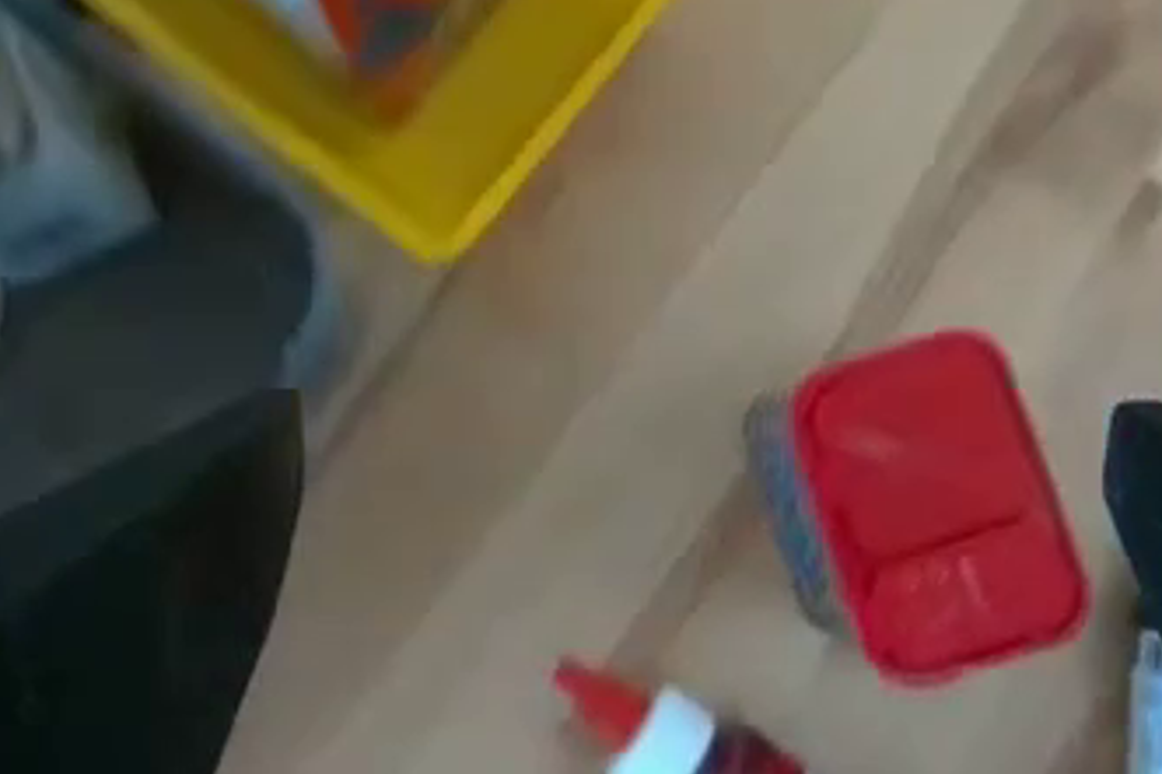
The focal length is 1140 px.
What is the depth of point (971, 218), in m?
0.319
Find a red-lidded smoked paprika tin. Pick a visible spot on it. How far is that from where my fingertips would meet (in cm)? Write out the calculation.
Where the fingertips would meet: pixel (713, 443), depth ~ 11.0 cm
Red-lidded smoked paprika tin: pixel (922, 530), depth ~ 22.4 cm
Ahead = object depth - fingertip depth = 22.4 - 11.0 = 11.4 cm
Right of the fingertips ~ 5.2 cm
Down from the fingertips ~ 3.7 cm
Distance = sqrt(ahead**2 + right**2 + down**2) = sqrt(11.4**2 + 5.2**2 + 3.7**2) = 13.1 cm
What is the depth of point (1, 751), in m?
0.063
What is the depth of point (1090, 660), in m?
0.296
